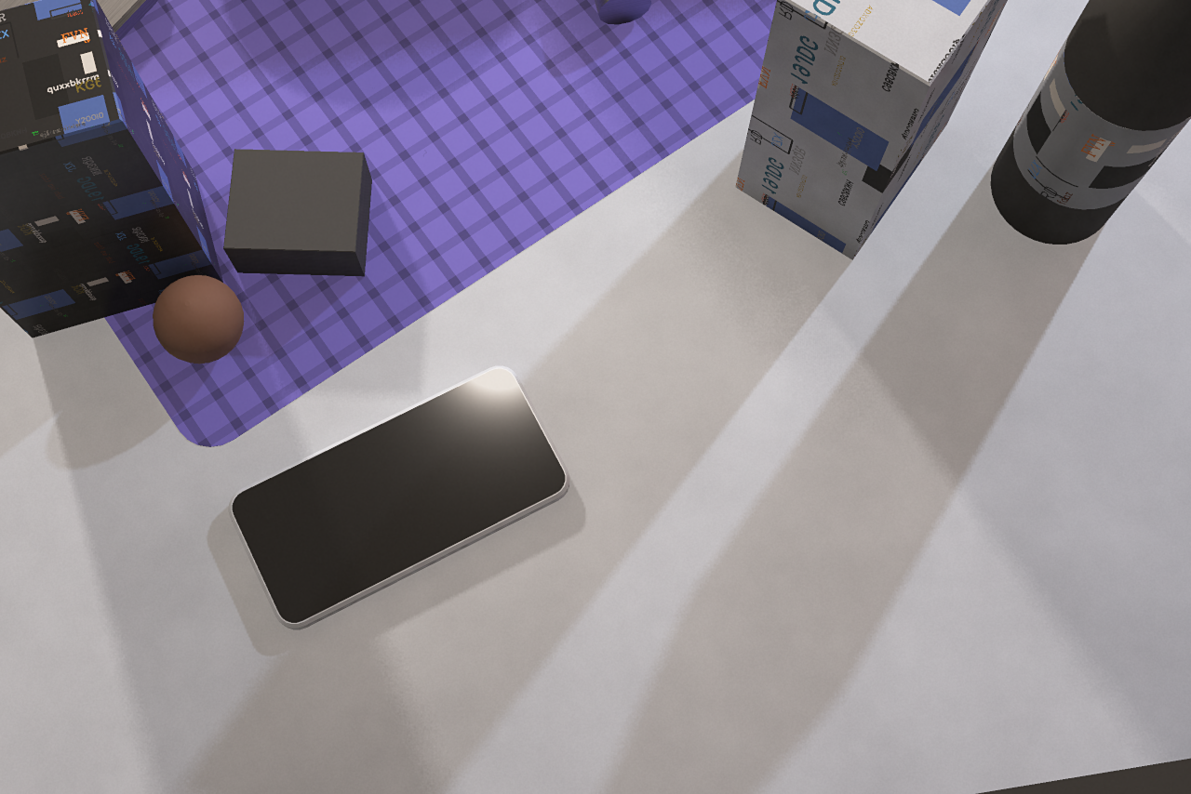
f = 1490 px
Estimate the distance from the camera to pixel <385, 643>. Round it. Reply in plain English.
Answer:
Pixel <385, 643> appears at a camera distance of 65 centimetres.
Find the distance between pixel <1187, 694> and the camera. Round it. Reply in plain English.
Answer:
The distance between the camera and pixel <1187, 694> comes out to 64 centimetres.
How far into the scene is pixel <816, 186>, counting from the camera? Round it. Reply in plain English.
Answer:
The depth at pixel <816, 186> is 66 centimetres.
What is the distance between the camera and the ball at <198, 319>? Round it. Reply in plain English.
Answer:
From the viewpoint of this photo, the ball at <198, 319> is 65 centimetres away.
